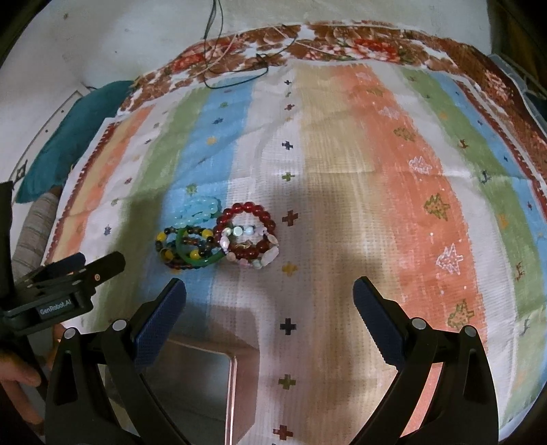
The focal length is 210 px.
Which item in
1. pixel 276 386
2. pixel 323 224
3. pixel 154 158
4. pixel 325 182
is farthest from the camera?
pixel 154 158

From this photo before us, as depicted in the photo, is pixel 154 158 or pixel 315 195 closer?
pixel 315 195

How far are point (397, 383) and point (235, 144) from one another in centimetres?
33.5

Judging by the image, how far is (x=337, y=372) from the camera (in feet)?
0.48

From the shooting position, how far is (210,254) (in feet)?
0.75

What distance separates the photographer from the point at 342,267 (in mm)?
195

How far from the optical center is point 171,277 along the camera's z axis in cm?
23.1

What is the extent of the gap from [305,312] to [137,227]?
27.3 centimetres

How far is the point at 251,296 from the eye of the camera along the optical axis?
200 mm

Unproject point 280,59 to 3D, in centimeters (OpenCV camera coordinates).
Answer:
(2.1, -47.2, 47.2)

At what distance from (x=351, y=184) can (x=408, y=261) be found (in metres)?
0.11

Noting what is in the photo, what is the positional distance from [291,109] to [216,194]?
20.5 cm

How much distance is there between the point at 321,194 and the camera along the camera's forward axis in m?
0.24

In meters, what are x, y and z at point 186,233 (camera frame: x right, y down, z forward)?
(-0.111, 0.013, 0.253)

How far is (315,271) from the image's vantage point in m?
0.20

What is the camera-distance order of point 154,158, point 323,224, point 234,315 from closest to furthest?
point 234,315
point 323,224
point 154,158

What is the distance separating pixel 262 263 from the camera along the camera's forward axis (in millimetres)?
208

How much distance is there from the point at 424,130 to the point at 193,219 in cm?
39.4

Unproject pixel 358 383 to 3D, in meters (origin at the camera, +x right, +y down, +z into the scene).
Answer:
(0.076, 0.143, 0.136)

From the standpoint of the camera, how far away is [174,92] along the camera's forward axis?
1.695 ft

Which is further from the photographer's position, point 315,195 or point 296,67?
point 296,67

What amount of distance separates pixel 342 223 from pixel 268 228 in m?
0.08

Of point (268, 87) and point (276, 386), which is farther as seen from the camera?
point (268, 87)
